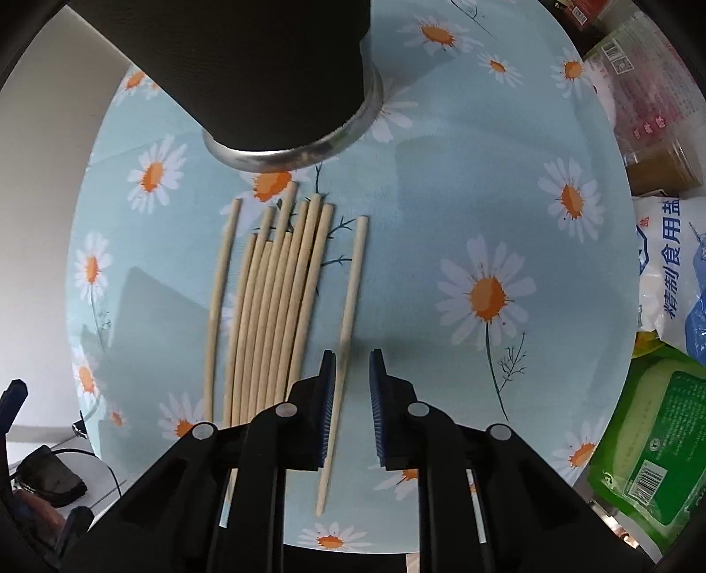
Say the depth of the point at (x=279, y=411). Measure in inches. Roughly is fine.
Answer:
Approx. 3 inches.
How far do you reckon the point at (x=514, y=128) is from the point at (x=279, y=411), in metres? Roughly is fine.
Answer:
Approx. 0.20 metres.
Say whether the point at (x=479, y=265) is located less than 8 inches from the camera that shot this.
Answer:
Yes.
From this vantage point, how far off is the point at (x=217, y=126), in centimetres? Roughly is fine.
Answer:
Approx. 10 centimetres.
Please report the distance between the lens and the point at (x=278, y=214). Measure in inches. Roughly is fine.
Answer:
Approx. 5 inches.
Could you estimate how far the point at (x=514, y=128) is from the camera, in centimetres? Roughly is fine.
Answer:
Approx. 13 centimetres.
